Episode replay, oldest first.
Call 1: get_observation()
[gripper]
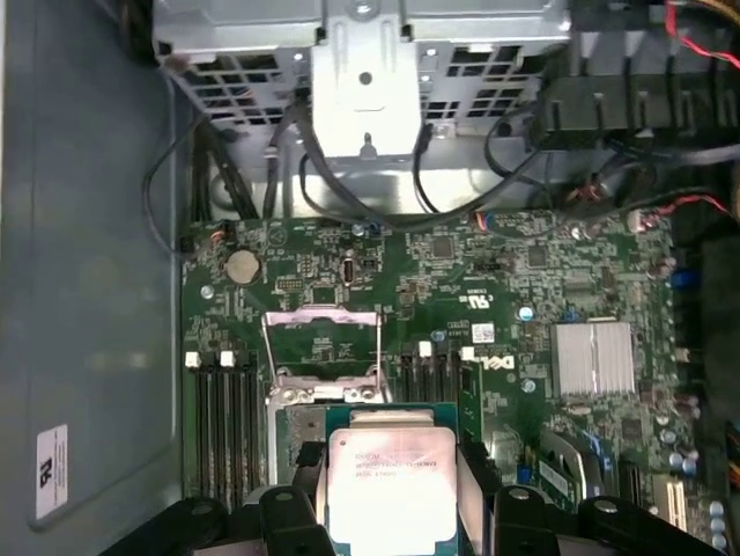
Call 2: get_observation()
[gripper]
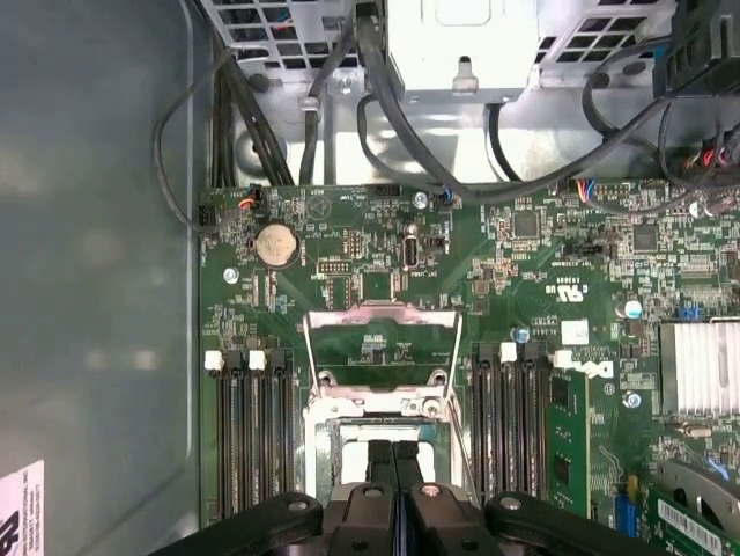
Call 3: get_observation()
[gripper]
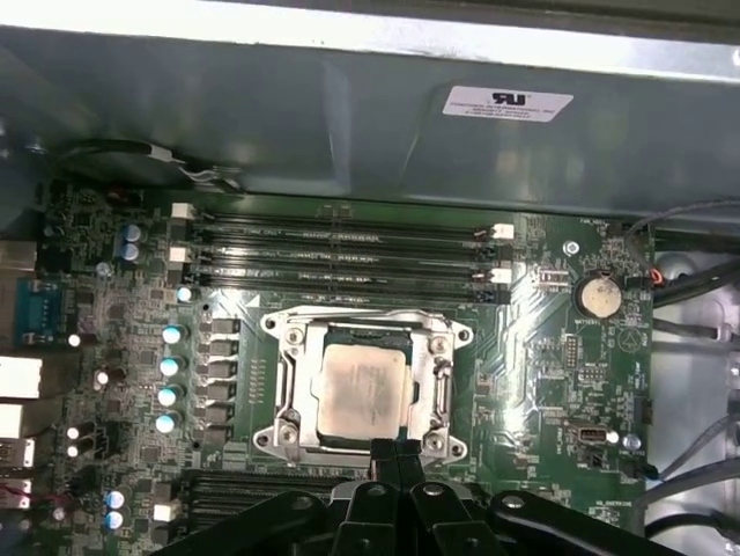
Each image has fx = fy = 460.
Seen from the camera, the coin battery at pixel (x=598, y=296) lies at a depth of twenty-two centimetres.
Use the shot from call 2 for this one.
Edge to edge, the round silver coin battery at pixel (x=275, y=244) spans two centimetres.
